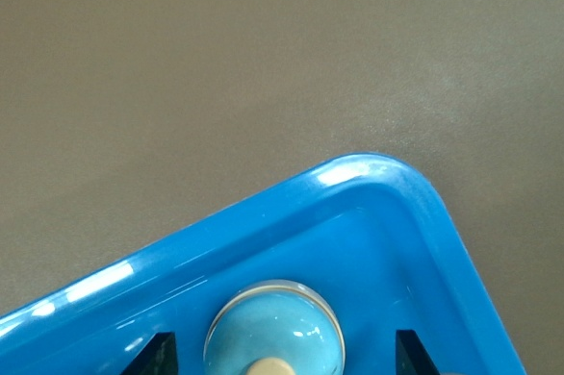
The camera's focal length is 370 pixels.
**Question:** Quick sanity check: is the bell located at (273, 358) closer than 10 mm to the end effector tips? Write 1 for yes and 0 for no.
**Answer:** 0

